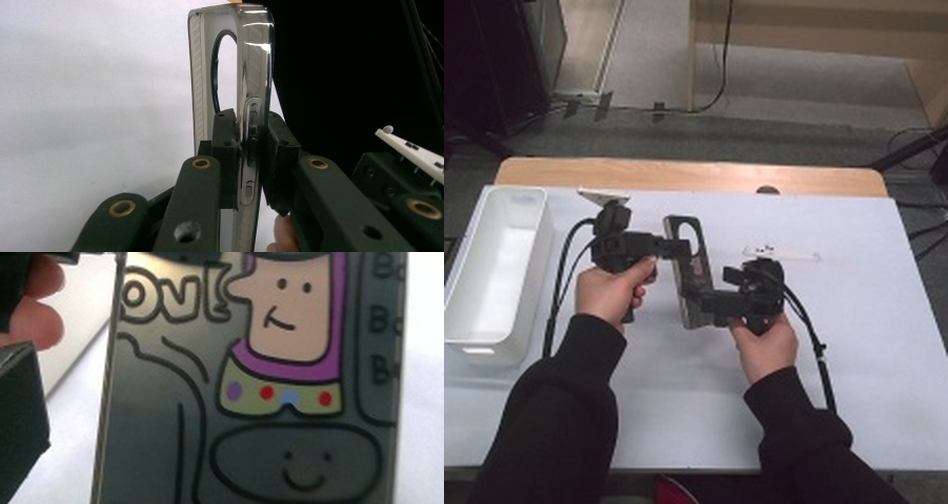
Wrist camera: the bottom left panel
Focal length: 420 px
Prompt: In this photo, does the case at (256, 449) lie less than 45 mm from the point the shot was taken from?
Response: No.

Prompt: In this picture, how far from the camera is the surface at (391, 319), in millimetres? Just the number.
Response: 105

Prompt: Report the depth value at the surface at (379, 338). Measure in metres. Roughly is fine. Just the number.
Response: 0.10

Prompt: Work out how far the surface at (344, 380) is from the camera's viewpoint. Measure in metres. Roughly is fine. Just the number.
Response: 0.10

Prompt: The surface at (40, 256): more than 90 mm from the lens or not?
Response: Yes.

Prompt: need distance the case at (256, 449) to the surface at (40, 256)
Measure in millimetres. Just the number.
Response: 102

